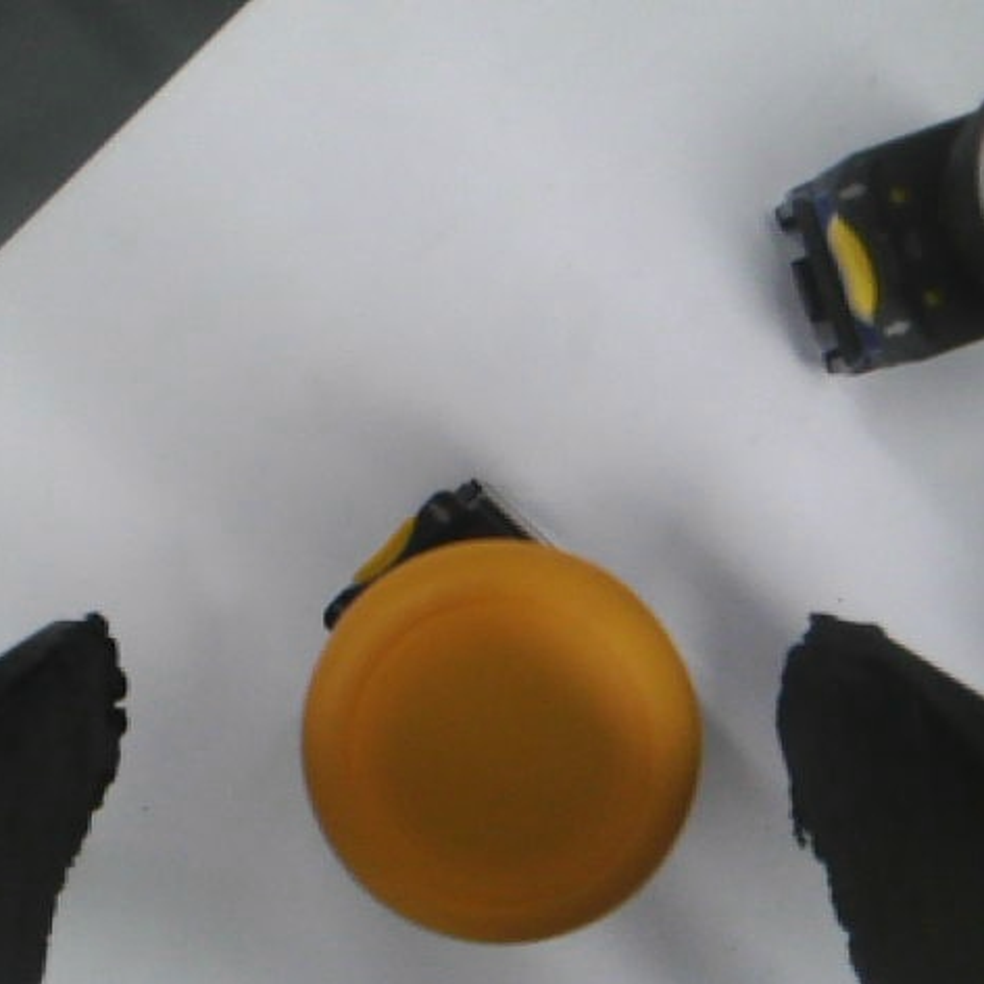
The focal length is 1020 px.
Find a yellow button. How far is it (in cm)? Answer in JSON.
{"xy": [503, 724], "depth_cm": 9.7}
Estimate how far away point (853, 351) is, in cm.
15.1
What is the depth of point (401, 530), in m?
0.163
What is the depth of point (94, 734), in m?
0.103
